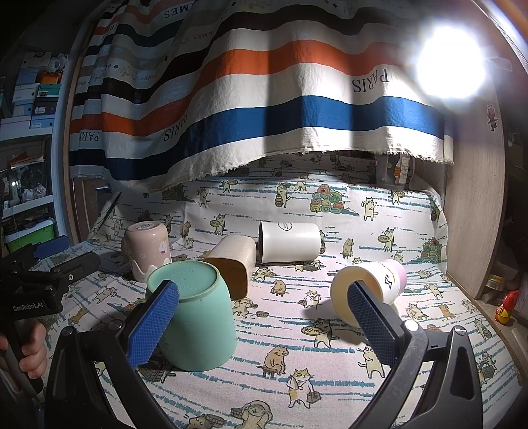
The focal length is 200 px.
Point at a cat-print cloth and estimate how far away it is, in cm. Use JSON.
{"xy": [301, 368], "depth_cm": 16.1}
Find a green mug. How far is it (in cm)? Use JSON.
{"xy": [198, 340], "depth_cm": 14.6}
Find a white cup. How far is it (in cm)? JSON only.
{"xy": [283, 242], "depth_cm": 35.9}
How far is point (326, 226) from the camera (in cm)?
42.8
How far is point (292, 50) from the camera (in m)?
0.297
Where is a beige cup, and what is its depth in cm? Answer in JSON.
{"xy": [145, 240], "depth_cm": 28.5}
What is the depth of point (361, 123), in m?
0.378
